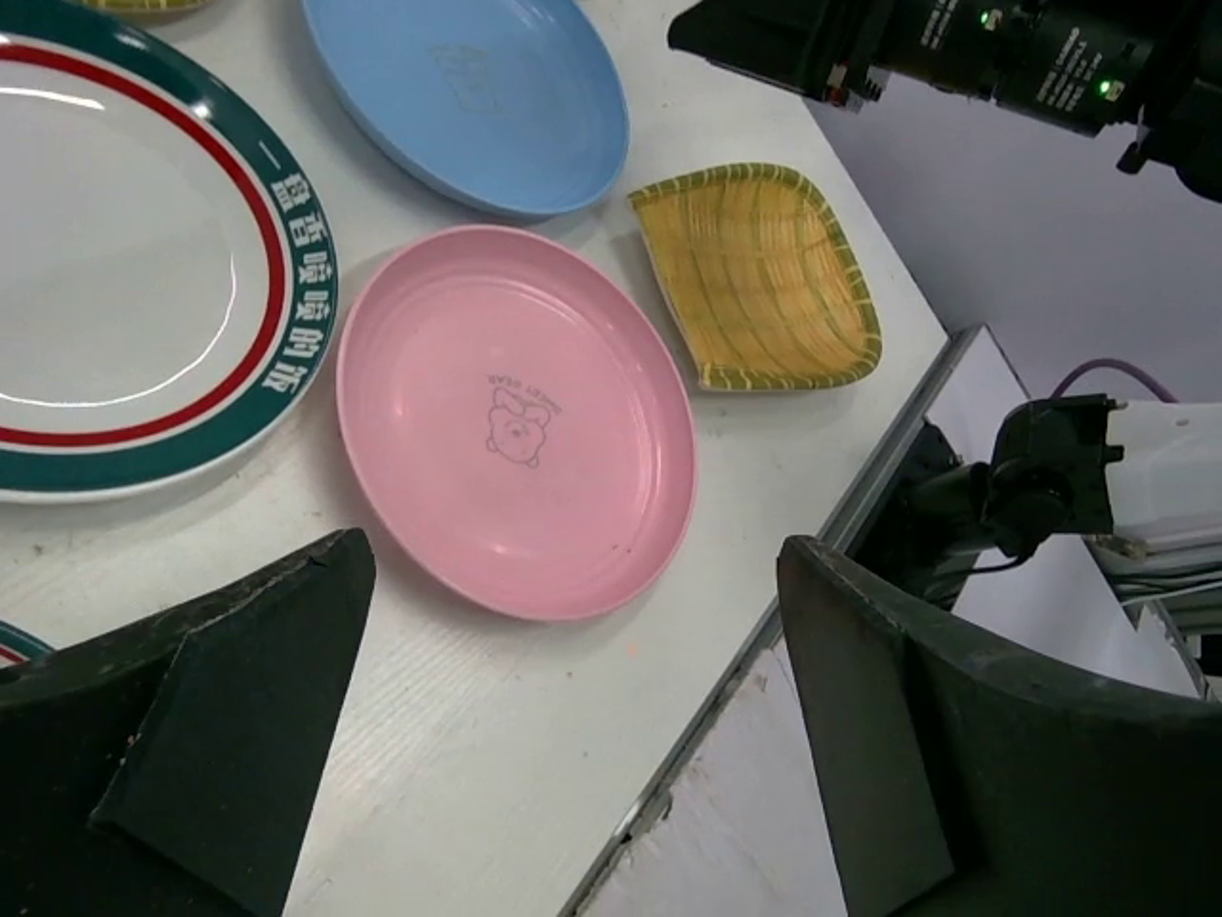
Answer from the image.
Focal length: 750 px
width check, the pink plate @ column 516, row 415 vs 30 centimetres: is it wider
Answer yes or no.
No.
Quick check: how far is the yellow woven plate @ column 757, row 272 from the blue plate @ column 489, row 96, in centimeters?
21.8 centimetres.
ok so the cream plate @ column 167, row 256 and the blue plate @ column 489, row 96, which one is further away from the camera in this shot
The blue plate.
